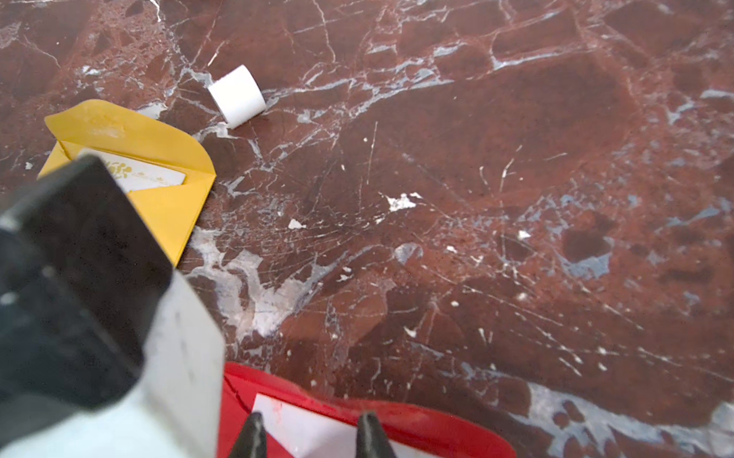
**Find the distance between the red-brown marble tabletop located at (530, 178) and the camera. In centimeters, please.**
17.7 cm

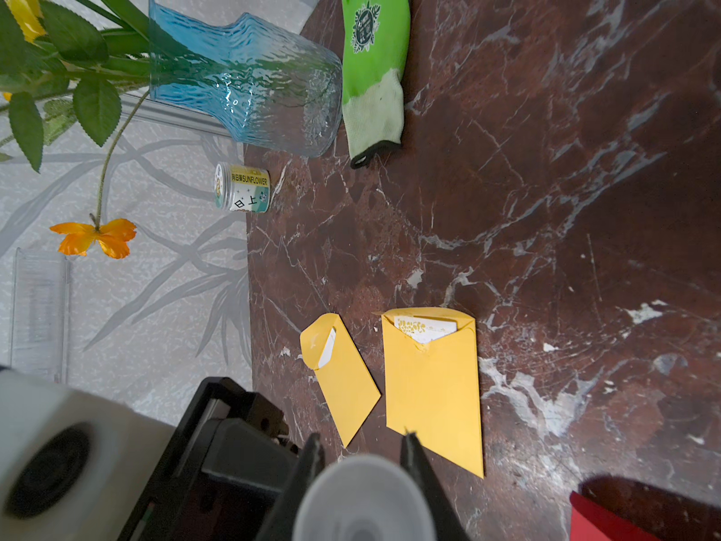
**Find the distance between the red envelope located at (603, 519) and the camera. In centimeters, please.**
15.5 cm

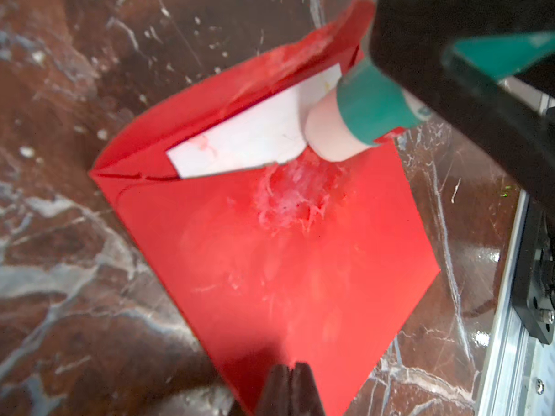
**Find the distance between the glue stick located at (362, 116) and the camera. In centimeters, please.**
8.5 cm

